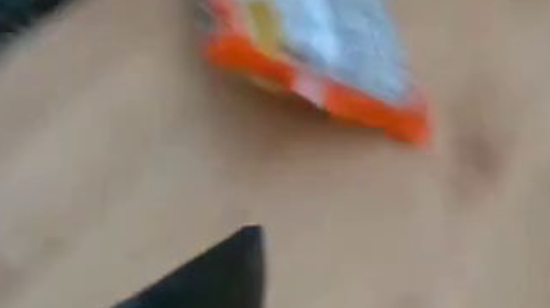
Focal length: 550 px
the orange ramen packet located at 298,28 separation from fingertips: 17.2 centimeters
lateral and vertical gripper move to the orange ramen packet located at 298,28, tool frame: left 3.8 centimeters / up 2.4 centimeters
